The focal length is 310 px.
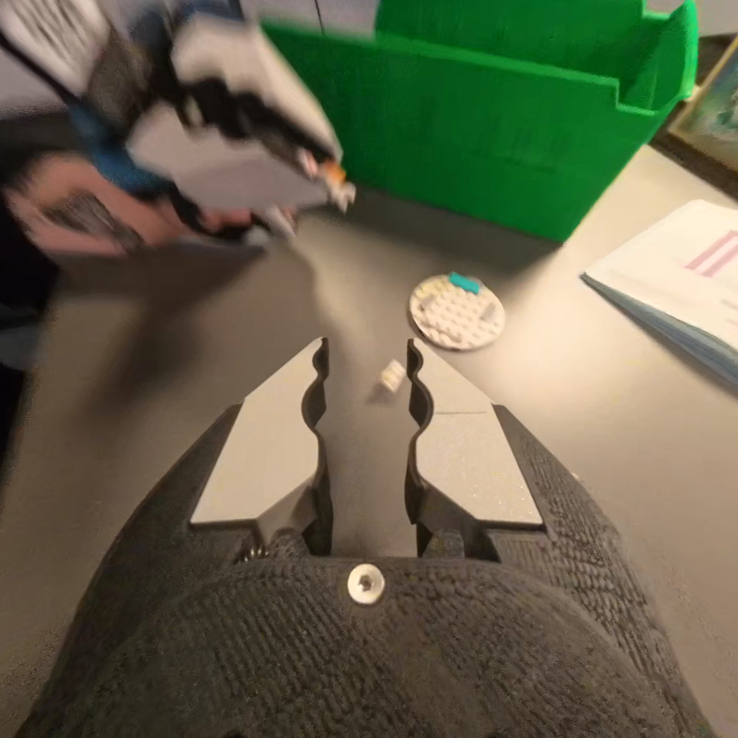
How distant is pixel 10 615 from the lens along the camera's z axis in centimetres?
13.7

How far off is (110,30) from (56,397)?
199mm

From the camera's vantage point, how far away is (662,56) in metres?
0.25

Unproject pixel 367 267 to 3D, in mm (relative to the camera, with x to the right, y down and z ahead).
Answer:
(-1, -81, 246)

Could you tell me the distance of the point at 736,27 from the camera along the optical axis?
230.1cm

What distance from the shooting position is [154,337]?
214mm

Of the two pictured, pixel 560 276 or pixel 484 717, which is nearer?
pixel 484 717

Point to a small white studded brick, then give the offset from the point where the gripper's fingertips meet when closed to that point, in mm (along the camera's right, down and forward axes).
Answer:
(391, 373), offset (14, 16, 39)

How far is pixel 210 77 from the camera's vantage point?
4.89 inches

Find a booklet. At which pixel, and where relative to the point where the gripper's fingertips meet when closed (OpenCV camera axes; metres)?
(678, 279), offset (0.221, -0.050, 0.067)

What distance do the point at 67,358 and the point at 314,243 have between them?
192 millimetres

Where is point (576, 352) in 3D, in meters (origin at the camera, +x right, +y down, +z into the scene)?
(0.136, -0.011, 0.202)

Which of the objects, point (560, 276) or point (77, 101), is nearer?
point (77, 101)

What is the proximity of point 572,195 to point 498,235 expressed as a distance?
0.182 ft

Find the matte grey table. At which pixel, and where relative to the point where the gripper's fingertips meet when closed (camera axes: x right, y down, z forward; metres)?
(279,319), offset (-0.063, -0.022, 0.067)

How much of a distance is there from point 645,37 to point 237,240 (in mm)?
398

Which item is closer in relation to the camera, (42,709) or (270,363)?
(42,709)

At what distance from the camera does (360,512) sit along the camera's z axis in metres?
0.16

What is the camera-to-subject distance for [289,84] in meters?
0.11

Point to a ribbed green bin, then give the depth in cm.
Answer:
(479, 140), 22.2 cm

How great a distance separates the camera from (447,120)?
221mm

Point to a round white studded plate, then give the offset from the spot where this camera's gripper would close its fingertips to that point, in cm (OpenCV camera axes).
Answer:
(457,313), offset (6.1, -2.4, 5.8)
